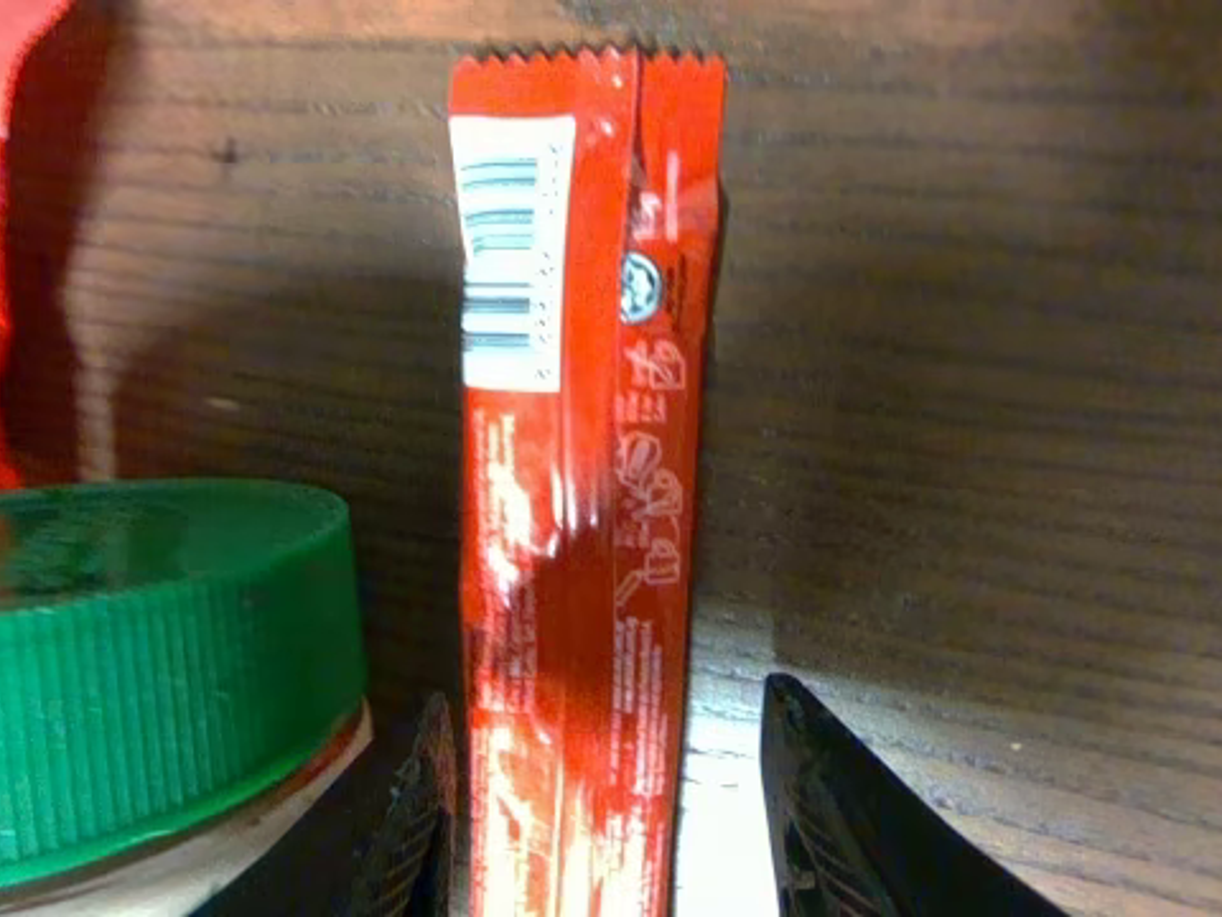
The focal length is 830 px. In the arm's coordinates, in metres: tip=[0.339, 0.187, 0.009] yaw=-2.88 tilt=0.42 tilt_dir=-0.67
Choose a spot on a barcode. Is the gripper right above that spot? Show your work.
Barcode: at (512, 151)
Spot straight below the gripper: (606, 725)
Error right in the picture ≈ -0.012 m
Error up in the picture ≈ 0.071 m
Picture right, in the arm's axes = (cos(yaw), sin(yaw)) = (cos(-2.88), sin(-2.88)) = (-0.966, -0.259)
Picture up, in the arm's axes = (-sin(yaw), cos(yaw)) = (0.259, -0.966)
Move = error right × picture right + error up × picture up = -0.012 × (-0.966, -0.259) + 0.071 × (0.259, -0.966) = (0.030, -0.065) m
Target = tip + move = (0.339, 0.187) + (0.030, -0.065) = (0.369, 0.122) m
Length of the move = √(0.030² + (-0.065)²) = 0.072 m
Lined up (within 0.02 m)? 0.072 ≥ 0.02, so no
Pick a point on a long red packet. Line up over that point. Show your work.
Long red packet: at (581, 128)
Spot straight below the gripper: (606, 725)
Error right in the picture ≈ -0.003 m
Error up in the picture ≈ 0.072 m
Picture right, in the arm's axes = (cos(yaw), sin(yaw)) = (cos(-2.88), sin(-2.88)) = (-0.966, -0.259)
Picture up, in the arm's axes = (-sin(yaw), cos(yaw)) = (0.259, -0.966)
Move = error right × picture right + error up × picture up = -0.003 × (-0.966, -0.259) + 0.072 × (0.259, -0.966) = (0.022, -0.069) m
Target = tip + move = (0.339, 0.187) + (0.022, -0.069) = (0.361, 0.118) m
Length of the move = √(0.022² + (-0.069)²) = 0.072 m
Lined up before the move (within 0.02 m)? 0.072 ≥ 0.02, so no
